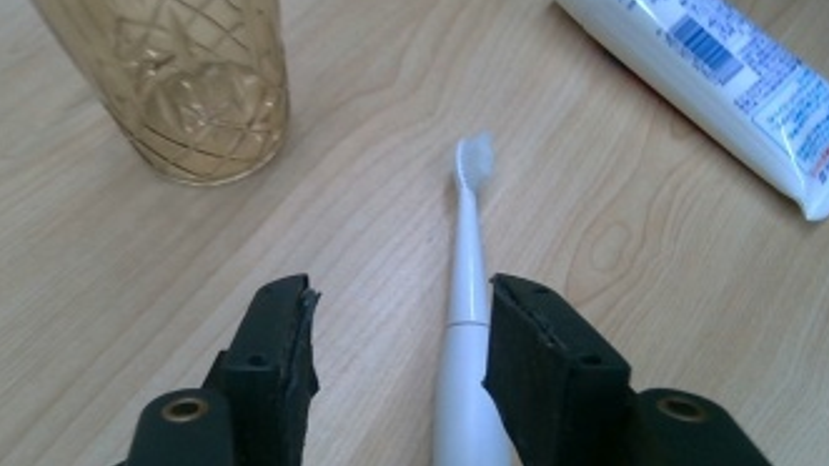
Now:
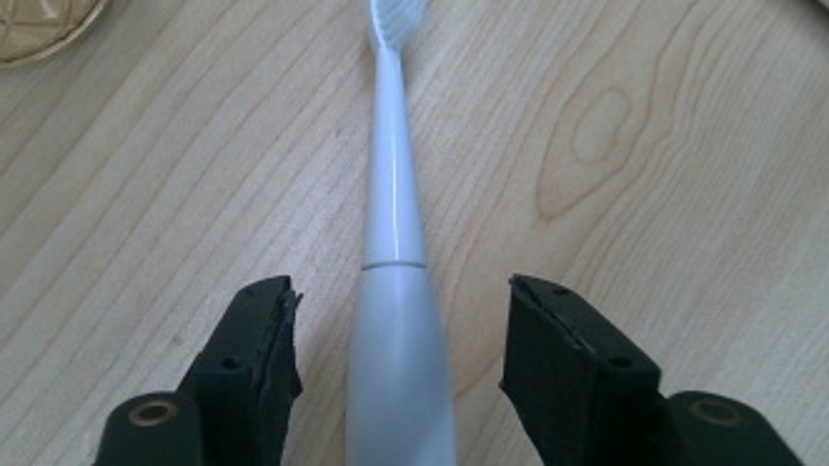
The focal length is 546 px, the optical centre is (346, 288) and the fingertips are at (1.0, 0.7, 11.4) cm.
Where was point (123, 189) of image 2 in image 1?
[282, 267]
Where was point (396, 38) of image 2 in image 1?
[473, 182]
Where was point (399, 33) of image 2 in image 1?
[475, 179]
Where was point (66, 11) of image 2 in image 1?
[259, 152]
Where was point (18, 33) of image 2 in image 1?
[230, 164]
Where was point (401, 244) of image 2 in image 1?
[475, 308]
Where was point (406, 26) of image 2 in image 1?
[480, 175]
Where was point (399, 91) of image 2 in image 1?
[474, 213]
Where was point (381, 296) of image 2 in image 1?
[458, 347]
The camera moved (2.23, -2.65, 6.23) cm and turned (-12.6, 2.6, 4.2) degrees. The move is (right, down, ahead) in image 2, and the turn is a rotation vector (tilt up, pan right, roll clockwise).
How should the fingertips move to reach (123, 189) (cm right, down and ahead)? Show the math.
In image 1: (282, 267)
Lens distortion: small
Corrected for the turn = (282, 267) rotated by (12.6, -2.6, -4.2) degrees = (248, 149)
Disparity in x = 248 - 123 = 125 px
Pixels from centre = 248 - 346 = -98 px
Depth = (focal length · move right - pixels from centre · move ahead) / disparity = (546 · 2.23 - (-98) · 6.23) / 125 = (1217.58 - (-610.54)) / 125 = 1828.12 / 125 = 14.6 cm
Right of the camera = (x - centre x) · depth / focal length = (123 - 346) · 14.6 / 546 = -6.0 cm
Down from the camera = (y - centre y) · depth / focal length = (189 - 288) · 14.6 / 546 = -2.6 cm
From the fingertips = (right, down, depth) - fingertips = (-6.0, -2.6, 14.6) - (1.0, 0.7, 11.4) = (-7.0, -3.3, 3.2) cm
If I closed now, would that point be between the fingertips? no
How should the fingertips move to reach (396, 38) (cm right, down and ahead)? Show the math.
In image 1: (473, 182)
Lens distortion: small
Corrected for the turn = (473, 182) rotated by (12.6, -2.6, -4.2) degrees = (442, 42)
Disparity in x = 442 - 396 = 46 px
Pixels from centre = 442 - 346 = 96 px
Depth = (focal length · move right - pixels from centre · move ahead) / disparity = (546 · 2.23 - 96 · 6.23) / 46 = (1217.58 - 598.08) / 46 = 619.5 / 46 = 13.5 cm
Right of the camera = (x - centre x) · depth / focal length = (396 - 346) · 13.5 / 546 = 1.2 cm
Down from the camera = (y - centre y) · depth / focal length = (38 - 288) · 13.5 / 546 = -6.2 cm
From the fingertips = (right, down, depth) - fingertips = (1.2, -6.2, 13.5) - (1.0, 0.7, 11.4) = (0.2, -6.9, 2.1) cm
If I closed now, would that point be between the fingertips? no
